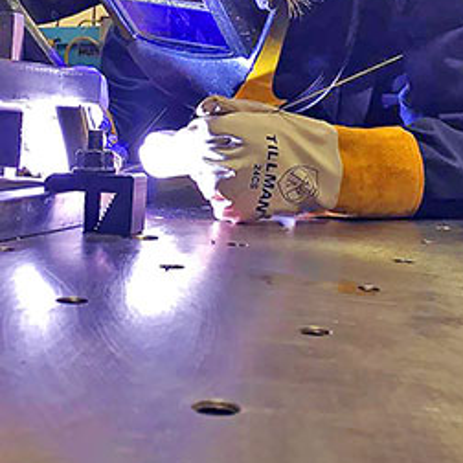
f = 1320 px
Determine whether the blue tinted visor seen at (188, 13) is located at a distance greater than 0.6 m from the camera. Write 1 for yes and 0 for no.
1
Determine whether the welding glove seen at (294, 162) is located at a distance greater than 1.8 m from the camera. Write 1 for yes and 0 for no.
0
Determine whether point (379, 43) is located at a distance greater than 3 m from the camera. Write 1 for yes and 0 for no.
0
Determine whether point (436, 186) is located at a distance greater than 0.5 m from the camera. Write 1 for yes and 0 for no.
1
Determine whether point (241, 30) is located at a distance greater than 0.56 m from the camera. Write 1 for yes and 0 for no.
1
